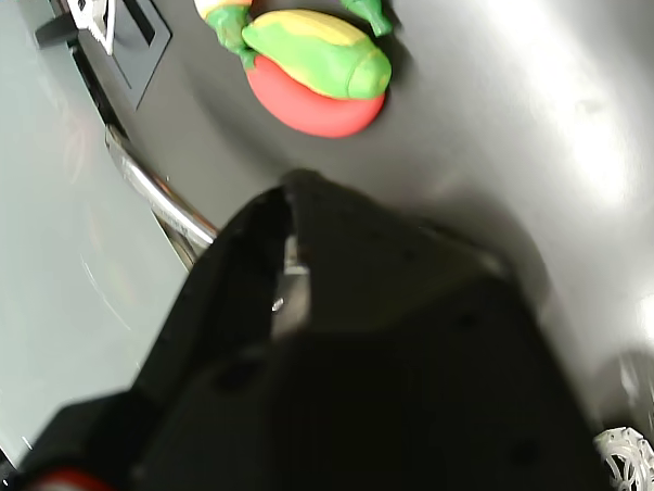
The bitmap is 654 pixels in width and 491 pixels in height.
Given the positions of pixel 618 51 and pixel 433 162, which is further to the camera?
pixel 433 162

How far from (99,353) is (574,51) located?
0.62 meters

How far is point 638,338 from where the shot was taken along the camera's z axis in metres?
0.26

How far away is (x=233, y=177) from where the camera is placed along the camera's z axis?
0.48 metres

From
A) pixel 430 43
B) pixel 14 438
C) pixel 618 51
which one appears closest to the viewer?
pixel 618 51

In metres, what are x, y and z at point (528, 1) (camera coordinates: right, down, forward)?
(0.117, -0.141, 0.217)

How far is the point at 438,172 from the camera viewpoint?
0.32 meters

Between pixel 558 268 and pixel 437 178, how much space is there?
0.11 m

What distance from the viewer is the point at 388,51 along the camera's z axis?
11.63 inches

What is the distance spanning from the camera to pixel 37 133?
1.823 ft

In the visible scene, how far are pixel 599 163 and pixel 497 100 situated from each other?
0.07 m

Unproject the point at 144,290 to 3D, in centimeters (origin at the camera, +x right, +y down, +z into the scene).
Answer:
(-25.7, 6.3, 62.1)

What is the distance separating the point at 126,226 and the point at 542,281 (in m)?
0.55

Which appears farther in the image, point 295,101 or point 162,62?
point 162,62

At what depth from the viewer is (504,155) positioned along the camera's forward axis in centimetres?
27.9

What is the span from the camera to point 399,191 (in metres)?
0.35

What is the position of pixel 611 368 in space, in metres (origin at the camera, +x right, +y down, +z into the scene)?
(0.215, 0.092, 0.287)

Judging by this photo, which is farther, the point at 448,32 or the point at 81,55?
the point at 81,55

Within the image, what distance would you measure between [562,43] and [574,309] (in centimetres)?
18.1

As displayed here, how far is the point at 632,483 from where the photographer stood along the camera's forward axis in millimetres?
274

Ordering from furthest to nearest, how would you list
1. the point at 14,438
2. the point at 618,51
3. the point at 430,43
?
the point at 14,438, the point at 430,43, the point at 618,51

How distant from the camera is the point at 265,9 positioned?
343mm

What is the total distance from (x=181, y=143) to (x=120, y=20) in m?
0.19
